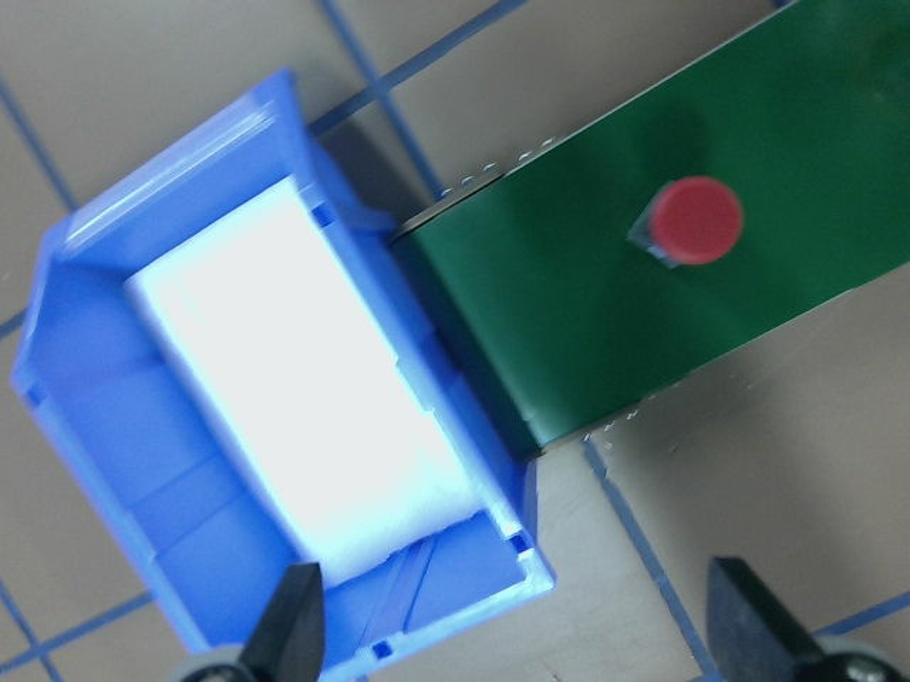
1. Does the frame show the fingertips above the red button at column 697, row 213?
No.
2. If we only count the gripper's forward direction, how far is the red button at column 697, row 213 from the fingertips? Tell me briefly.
14.0 centimeters forward.
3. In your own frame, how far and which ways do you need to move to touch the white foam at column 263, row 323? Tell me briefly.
Approximately 14.5 centimeters left, 3.9 centimeters up and 28.6 centimeters forward.
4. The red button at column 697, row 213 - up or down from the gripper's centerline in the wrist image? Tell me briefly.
Move up in the image.
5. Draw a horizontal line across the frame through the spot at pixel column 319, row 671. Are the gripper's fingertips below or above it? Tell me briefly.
The gripper's fingertips appear above the spot at pixel column 319, row 671 in the frame.
